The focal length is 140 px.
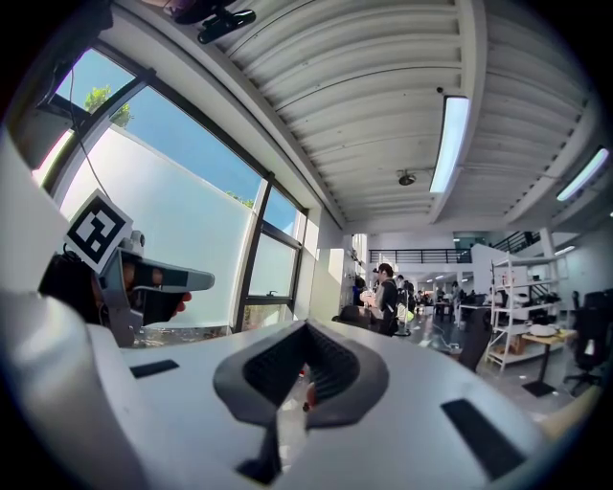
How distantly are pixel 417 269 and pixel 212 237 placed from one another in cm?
568.8

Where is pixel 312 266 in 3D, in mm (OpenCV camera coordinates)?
(81, 257, 2061)

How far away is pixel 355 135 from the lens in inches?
50.51

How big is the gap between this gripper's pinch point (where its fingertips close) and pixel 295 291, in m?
2.053

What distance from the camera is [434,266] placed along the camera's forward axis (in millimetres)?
4047

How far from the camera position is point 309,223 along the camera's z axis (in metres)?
2.318

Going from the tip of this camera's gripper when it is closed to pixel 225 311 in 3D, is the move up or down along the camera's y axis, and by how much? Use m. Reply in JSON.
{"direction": "down", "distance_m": 0.553}

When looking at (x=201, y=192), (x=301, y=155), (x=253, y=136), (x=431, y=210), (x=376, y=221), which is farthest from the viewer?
(x=376, y=221)

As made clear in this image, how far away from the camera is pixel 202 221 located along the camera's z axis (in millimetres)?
1061

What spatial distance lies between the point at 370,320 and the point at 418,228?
2.172 m

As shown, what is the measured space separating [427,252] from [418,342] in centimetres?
334.5

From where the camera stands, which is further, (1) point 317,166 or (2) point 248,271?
(1) point 317,166

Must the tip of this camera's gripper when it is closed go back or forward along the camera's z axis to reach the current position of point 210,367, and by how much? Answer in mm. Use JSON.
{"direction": "back", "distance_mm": 62}

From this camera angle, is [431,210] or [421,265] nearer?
[431,210]

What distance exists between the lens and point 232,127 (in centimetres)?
105.3

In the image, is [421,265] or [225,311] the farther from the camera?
[421,265]

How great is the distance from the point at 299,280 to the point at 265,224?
3.187 feet

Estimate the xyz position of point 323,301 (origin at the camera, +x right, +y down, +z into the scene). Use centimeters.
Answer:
(21.2, 69.8, 182.2)

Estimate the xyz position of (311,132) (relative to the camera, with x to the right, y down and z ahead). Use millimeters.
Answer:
(52, -1281, 1340)

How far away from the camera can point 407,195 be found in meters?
2.028

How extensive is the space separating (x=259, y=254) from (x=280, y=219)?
25.88 inches

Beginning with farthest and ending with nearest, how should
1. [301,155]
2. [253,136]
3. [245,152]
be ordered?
[301,155] > [245,152] > [253,136]

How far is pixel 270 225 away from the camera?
65.91 inches

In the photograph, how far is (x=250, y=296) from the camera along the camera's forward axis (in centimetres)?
142.8

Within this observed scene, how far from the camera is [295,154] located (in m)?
1.471

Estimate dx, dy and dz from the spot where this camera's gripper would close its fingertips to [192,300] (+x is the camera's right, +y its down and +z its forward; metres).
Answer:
(-0.929, 0.369, 0.863)

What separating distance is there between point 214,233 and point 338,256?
1484mm
